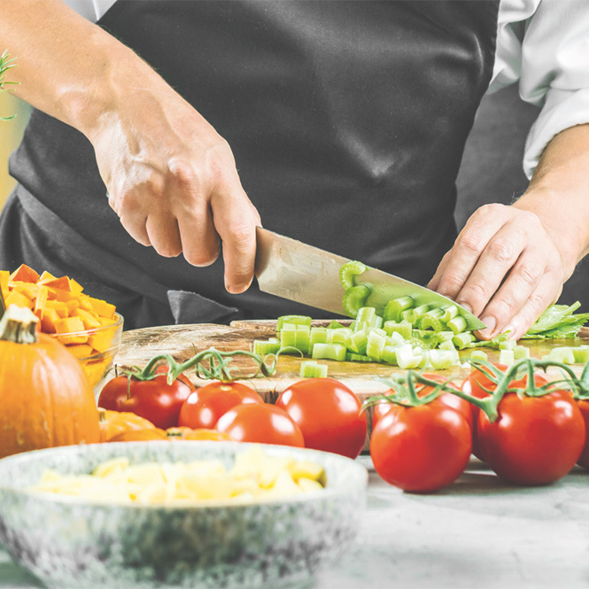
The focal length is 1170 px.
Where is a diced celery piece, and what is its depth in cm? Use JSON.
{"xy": [329, 352], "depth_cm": 97.2}
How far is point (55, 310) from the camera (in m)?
0.768
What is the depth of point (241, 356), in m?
0.979
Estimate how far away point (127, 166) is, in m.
0.920
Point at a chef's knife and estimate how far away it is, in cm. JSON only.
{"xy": [324, 282], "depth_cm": 102.2}
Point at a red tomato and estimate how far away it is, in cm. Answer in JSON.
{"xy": [533, 437], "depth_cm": 67.7}
